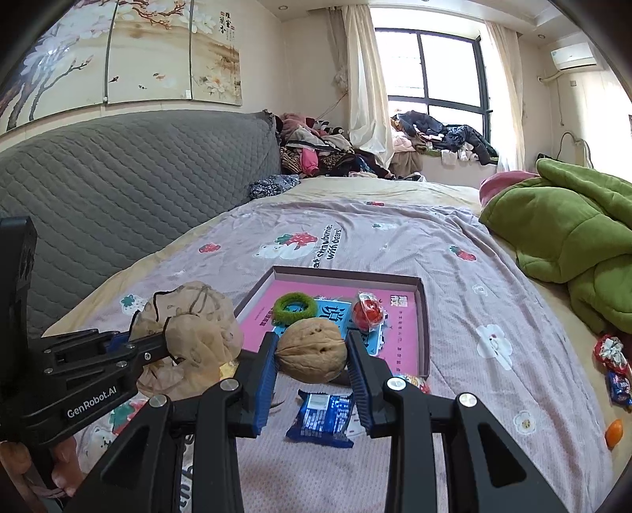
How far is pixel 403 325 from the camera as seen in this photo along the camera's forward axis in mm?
360

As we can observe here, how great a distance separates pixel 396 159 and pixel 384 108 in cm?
58.2

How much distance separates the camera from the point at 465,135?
6.630 feet

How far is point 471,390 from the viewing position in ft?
0.77

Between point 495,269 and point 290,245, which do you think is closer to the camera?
point 495,269

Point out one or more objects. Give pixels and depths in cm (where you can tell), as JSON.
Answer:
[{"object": "walnut", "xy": [312, 355], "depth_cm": 10.2}, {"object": "blue snack packet", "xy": [322, 414], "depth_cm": 22.2}, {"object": "pouch", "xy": [202, 328], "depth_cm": 14.9}, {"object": "red wrapped ball", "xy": [367, 314], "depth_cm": 32.7}, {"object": "grey quilted headboard", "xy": [119, 197], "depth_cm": 59.4}, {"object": "green blanket", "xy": [573, 237]}]

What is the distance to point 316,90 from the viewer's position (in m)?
2.13

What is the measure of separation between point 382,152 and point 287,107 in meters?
1.16

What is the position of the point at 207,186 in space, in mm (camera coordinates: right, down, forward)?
(-504, -427, 1021)

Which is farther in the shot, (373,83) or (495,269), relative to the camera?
(373,83)

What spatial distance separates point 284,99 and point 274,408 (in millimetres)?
2798

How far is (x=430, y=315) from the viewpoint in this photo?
1.229 feet

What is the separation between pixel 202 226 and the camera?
89.9cm

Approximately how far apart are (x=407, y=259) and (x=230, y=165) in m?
1.09

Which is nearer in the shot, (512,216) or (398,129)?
(512,216)

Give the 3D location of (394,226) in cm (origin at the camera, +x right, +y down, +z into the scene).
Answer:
(24.5, -15.1, 69.7)

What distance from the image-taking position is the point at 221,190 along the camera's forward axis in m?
1.12

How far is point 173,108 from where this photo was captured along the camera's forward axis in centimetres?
93.2
